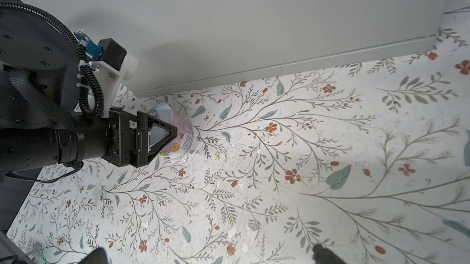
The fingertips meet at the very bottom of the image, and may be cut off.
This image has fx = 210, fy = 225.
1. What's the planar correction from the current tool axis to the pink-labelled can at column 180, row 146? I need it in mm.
Left 53 mm and down 91 mm
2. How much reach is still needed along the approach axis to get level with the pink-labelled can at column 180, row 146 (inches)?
10.5 in
